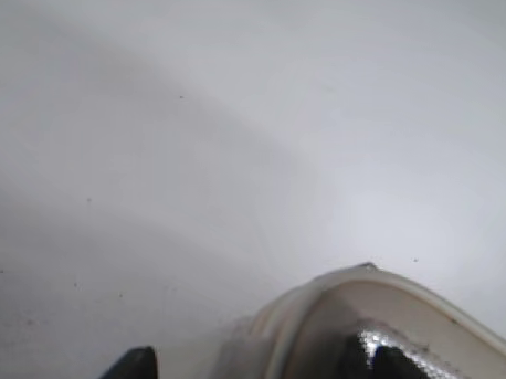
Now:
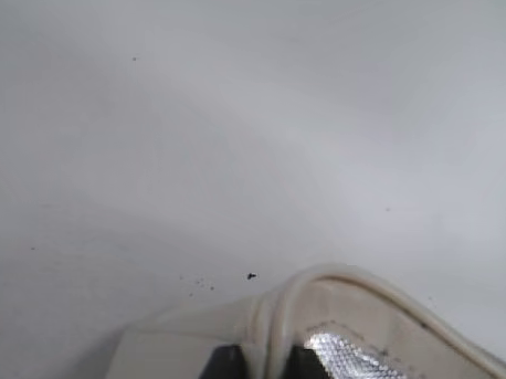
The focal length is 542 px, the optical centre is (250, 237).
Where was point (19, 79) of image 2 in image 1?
[51, 112]
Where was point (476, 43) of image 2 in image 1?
[476, 102]
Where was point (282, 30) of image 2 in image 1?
[302, 79]
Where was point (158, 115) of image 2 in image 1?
[185, 156]
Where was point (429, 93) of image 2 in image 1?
[434, 147]
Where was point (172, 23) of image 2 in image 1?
[201, 67]
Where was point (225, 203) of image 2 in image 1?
[248, 246]
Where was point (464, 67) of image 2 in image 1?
[465, 125]
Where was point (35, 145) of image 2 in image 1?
[65, 180]
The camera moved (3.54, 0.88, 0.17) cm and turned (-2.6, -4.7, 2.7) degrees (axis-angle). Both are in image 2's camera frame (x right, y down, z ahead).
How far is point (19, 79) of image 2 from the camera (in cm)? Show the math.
Match in image 1: (51, 112)
Lens distortion: small
With the camera's turn undone = (51, 112) rotated by (2.6, 4.7, -2.7) degrees = (92, 98)
Disparity in x = 92 - 19 = 73 px
Pixels from centre = 92 - 250 = -158 px
Depth = (focal length * move right - pixels from centre * move ahead) / disparity = (542 * 3.54 - (-158) * 0.17) / 73 = (1918.68 - (-26.86)) / 73 = 1945.54 / 73 = 26.7 cm
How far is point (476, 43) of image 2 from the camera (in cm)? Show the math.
Match in image 1: (476, 102)
Lens distortion: small
With the camera's turn undone = (476, 102) rotated by (2.6, 4.7, -2.7) degrees = (526, 58)
Disparity in x = 526 - 476 = 50 px
Pixels from centre = 526 - 250 = 276 px
Depth = (focal length * move right - pixels from centre * move ahead) / disparity = (542 * 3.54 - 276 * 0.17) / 50 = (1918.68 - 46.92) / 50 = 1871.76 / 50 = 37.4 cm
